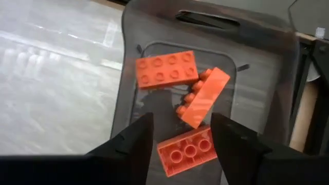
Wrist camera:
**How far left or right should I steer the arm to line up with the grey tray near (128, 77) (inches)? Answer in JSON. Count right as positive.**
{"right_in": -2.1}

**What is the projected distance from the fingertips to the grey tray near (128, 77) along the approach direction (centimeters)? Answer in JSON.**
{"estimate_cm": 10.2}

